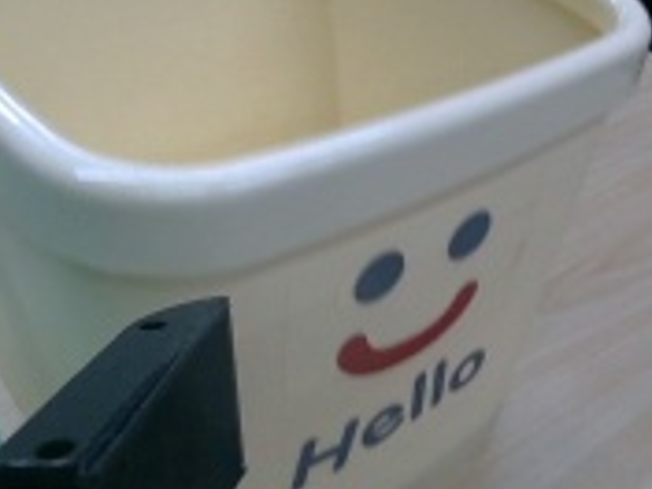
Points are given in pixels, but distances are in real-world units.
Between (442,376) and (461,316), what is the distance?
0.024 metres

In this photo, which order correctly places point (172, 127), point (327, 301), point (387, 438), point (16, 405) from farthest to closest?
point (172, 127)
point (16, 405)
point (387, 438)
point (327, 301)

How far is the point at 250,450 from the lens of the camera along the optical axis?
18.5 centimetres

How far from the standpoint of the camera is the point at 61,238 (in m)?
0.141

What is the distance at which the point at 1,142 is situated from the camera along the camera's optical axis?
141 millimetres

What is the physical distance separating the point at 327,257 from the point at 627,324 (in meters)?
0.208

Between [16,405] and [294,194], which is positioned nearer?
[294,194]

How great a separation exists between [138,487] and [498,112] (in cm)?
11.2

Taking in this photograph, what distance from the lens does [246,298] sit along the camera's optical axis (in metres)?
0.152

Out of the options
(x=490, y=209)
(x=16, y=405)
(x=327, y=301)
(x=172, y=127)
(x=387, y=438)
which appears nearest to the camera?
(x=327, y=301)

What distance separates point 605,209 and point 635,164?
50 mm

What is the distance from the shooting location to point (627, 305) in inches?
13.03

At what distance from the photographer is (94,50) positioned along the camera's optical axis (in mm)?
272

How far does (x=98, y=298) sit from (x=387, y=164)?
5.5 centimetres

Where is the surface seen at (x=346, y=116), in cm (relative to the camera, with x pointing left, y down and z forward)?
(-0.9, -4.9, 31.8)

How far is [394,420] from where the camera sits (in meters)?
0.220

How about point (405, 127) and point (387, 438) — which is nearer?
point (405, 127)

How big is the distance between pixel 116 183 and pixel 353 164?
1.55 inches

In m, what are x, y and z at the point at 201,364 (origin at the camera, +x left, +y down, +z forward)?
(0.013, 0.013, 0.089)

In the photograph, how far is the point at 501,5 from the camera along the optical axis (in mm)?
234

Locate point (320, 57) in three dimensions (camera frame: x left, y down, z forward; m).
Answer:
(0.001, -0.070, 0.312)

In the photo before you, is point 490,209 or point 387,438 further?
point 387,438

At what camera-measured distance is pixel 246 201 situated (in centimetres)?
13.6
